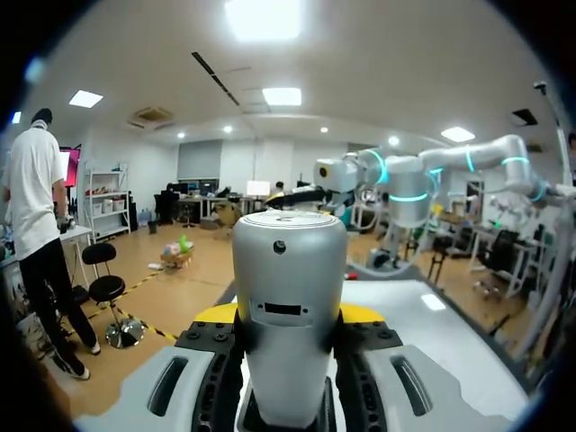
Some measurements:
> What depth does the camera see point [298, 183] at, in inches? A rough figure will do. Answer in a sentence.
Along the camera's viewing axis, point [298, 183] is 170 in out.
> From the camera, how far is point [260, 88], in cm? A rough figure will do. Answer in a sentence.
Point [260, 88] is at a depth of 242 cm.
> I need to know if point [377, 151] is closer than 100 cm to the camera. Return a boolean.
true
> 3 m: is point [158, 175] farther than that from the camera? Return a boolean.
true
